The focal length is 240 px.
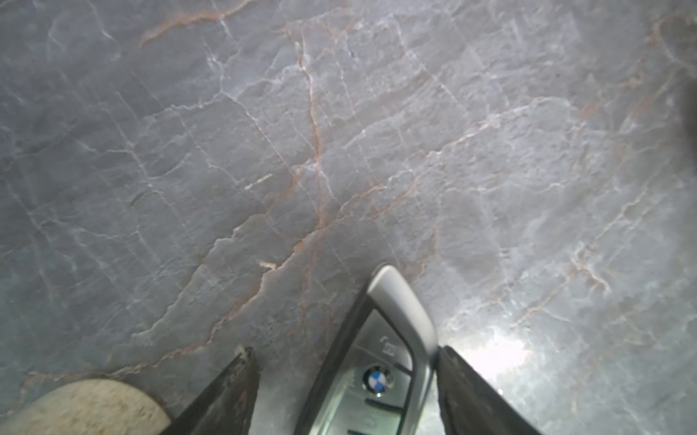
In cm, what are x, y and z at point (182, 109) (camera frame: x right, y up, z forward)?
(-6.3, 4.0, 9.3)

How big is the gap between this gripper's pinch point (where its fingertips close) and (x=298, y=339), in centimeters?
2.0

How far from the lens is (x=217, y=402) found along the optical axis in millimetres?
66

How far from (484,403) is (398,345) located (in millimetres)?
30

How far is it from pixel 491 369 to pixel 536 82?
0.357 ft

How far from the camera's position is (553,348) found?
10.0 centimetres

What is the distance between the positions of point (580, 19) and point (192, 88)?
5.98 inches

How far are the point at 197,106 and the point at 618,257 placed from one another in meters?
0.176

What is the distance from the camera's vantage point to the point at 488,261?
0.321 ft

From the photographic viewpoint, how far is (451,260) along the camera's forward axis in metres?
0.097

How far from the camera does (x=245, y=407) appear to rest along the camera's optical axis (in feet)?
0.270

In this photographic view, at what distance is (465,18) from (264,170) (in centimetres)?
9.5

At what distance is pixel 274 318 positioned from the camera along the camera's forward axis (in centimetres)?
9.7

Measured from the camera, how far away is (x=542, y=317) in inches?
3.90

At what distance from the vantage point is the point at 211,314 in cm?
9.6

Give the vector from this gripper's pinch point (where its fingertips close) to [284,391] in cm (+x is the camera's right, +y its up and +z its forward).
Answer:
(-2.5, -1.4, 0.3)

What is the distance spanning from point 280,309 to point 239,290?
0.018 meters

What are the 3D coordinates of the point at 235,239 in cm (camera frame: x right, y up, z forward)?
(-4.3, -0.7, 9.5)

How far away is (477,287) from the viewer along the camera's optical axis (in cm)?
9.8

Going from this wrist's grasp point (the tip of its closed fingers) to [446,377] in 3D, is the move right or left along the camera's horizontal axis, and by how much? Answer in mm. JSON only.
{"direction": "right", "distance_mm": 35}

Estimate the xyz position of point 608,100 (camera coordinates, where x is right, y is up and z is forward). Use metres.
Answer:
(0.104, 0.044, 0.096)

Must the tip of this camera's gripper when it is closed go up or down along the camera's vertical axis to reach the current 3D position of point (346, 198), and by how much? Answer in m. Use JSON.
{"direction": "up", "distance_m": 0.058}
